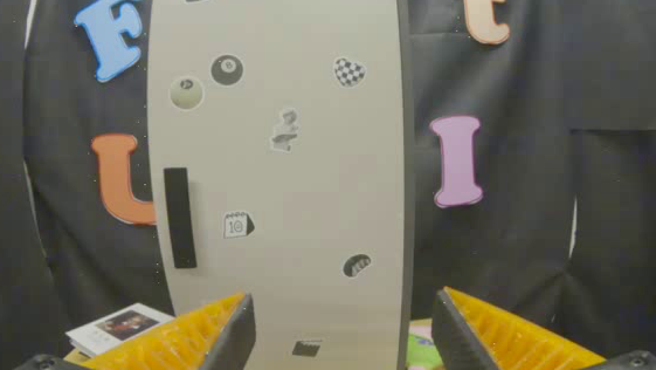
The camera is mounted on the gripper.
Can you tell me whether the point at column 430, row 220 or the tall pale shoe cabinet at pixel column 284, row 179 is closer to the camera?
The tall pale shoe cabinet at pixel column 284, row 179
Can you tell me which is farther away, the point at column 544, row 57 or the point at column 606, row 101?
The point at column 544, row 57
is the point at column 564, row 330 further away than 73 cm from cam
Yes
distance from the point at column 606, row 101 to the tall pale shoe cabinet at pixel column 284, row 179?
98.1 cm
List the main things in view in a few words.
pale door with stickers, colourful letters, book, orange gripper fingers
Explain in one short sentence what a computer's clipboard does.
It temporarily holds copied or cut data so that it can be pasted elsewhere.
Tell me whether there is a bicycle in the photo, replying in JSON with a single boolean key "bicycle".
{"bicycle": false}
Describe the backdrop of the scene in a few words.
black fabric-like backdrop
